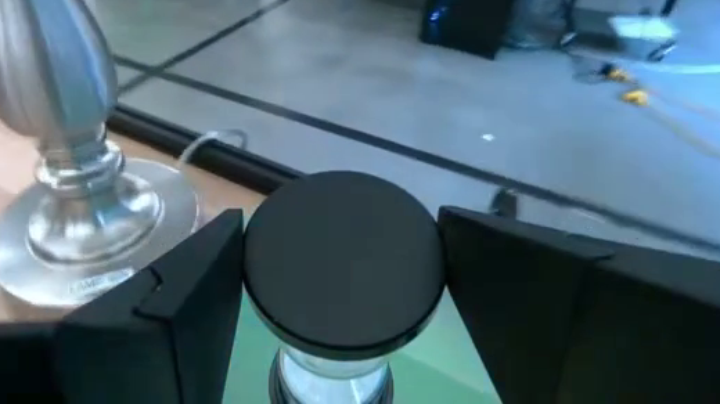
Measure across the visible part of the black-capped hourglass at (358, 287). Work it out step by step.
Real span ≈ 4.2 cm
Edge pixels: (247, 287), (443, 287)
Span in pixels = 443 - 247 = 196 px
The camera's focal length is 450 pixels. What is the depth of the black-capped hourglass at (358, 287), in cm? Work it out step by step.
Distance = focal length * real span / span in pixels = 450 * 4.2 / 196 = 9.6 cm
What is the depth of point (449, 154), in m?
1.863
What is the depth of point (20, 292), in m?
0.241
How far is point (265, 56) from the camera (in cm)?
252.4
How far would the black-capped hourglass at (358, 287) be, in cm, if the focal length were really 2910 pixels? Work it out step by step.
Distance = focal length * real span / span in pixels = 2910 * 4.2 / 196 = 62.4 cm
